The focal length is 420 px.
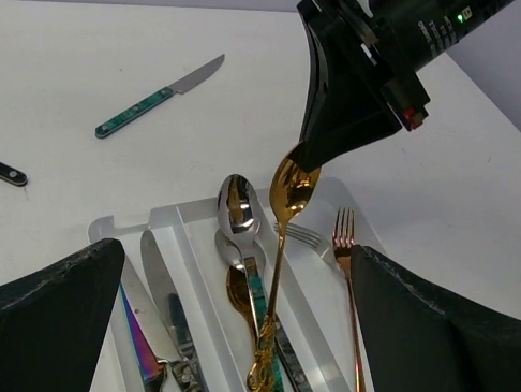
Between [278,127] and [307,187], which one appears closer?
[307,187]

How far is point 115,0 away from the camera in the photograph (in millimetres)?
601

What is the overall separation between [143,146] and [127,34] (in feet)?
0.669

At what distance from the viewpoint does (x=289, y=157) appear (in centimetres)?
32.5

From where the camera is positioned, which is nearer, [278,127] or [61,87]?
[61,87]

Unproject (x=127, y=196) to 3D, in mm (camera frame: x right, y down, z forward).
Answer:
(-129, 0, 405)

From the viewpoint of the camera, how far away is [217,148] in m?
0.479

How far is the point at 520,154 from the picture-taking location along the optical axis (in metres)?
0.662

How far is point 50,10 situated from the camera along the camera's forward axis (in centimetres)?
54.7

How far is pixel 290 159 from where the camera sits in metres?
0.325

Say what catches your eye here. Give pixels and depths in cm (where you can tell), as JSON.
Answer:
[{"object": "white tray", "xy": [108, 232]}, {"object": "teal-handled knife", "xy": [156, 100], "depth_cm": 49.1}, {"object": "silver fork", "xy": [306, 235], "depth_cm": 43.3}, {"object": "copper fork", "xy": [343, 249], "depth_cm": 41.3}, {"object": "gold spoon", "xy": [278, 266], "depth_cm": 36.2}, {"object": "iridescent purple knife", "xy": [146, 379], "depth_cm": 30.5}]

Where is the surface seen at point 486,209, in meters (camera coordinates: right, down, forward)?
(0.294, 0.018, 0.551)

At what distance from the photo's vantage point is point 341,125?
0.971 feet

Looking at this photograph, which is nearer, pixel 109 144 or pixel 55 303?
pixel 55 303

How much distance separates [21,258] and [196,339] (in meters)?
0.159

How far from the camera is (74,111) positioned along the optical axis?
17.75 inches

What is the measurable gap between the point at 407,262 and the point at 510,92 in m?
0.486

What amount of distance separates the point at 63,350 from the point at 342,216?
352mm
